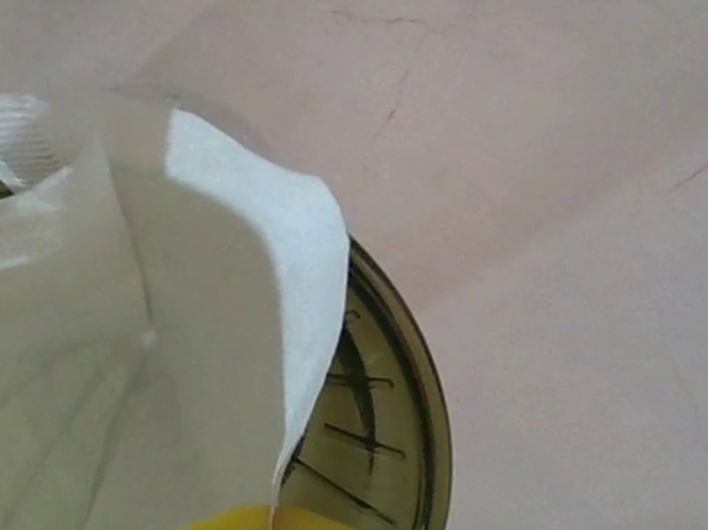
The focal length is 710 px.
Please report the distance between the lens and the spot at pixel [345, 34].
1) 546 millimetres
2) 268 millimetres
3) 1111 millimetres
2) 268 millimetres

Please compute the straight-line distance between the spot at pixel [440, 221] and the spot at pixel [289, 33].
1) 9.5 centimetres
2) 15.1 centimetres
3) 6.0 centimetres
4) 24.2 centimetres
1) 9.5 centimetres

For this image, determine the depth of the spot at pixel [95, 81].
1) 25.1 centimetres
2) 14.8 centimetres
1) 25.1 centimetres

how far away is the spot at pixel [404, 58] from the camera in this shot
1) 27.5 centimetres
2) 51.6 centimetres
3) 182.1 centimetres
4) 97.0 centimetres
1) 27.5 centimetres

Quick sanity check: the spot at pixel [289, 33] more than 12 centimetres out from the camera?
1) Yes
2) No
1) Yes

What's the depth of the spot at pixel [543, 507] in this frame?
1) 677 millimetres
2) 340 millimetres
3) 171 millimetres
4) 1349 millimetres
2) 340 millimetres

